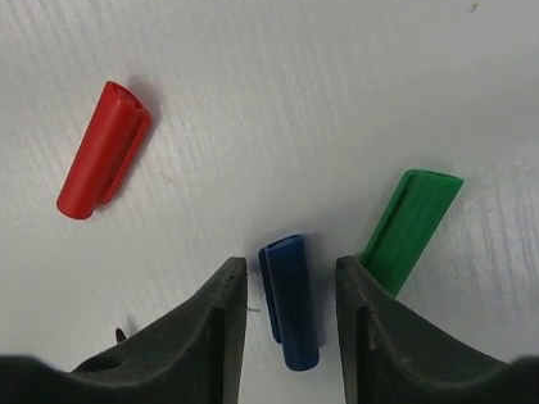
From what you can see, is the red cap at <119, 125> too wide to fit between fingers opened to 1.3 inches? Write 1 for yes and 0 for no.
0
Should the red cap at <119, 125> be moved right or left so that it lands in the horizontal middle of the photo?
right
